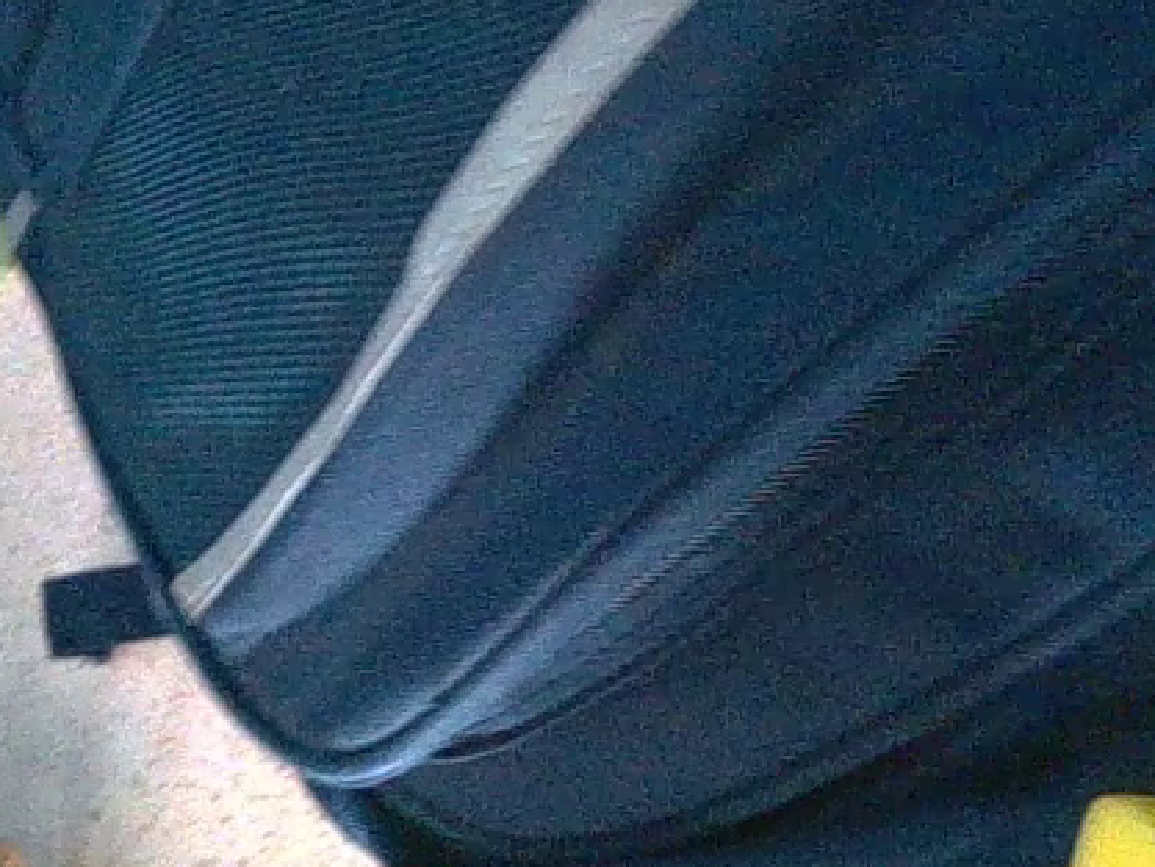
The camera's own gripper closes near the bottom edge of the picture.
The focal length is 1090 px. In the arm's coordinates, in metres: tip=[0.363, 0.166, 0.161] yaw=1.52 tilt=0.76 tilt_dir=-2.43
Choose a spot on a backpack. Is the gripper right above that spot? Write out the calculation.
Backpack: at (715, 289)
Where the gripper would land: (819, 719)
Offset right in the picture ≈ -0.004 m
Offset up in the picture ≈ 0.059 m
Picture right, in the arm's axes = (cos(yaw), sin(yaw)) = (cos(1.52), sin(1.52)) = (0.051, 0.999)
Picture up, in the arm's axes = (-sin(yaw), cos(yaw)) = (-0.999, 0.051)
Move = offset right × picture right + offset up × picture up = -0.004 × (0.051, 0.999) + 0.059 × (-0.999, 0.051) = (-0.059, -0.001) m
Goal = tip + move = (0.363, 0.166) + (-0.059, -0.001) = (0.304, 0.165) m
Distance to move = √((-0.059)² + (-0.001)²) = 0.059 m
Lined up (within 0.02 m)? 0.059 ≥ 0.02, so no
